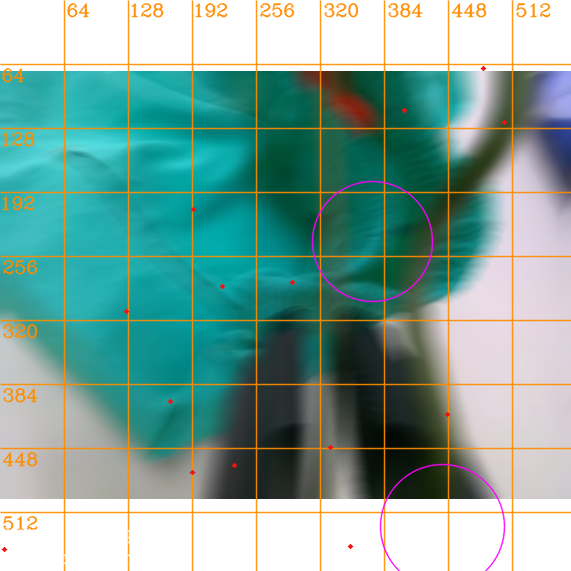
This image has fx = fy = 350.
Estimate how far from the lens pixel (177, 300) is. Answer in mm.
Approx. 147 mm

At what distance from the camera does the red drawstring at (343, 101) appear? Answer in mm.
Approx. 116 mm

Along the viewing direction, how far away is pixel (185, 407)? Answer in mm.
Approx. 132 mm

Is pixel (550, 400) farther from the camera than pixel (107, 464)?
Yes

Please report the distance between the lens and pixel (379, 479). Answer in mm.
Approx. 63 mm

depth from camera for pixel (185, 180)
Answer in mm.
Approx. 161 mm

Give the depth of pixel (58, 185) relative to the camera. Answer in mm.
Approx. 139 mm

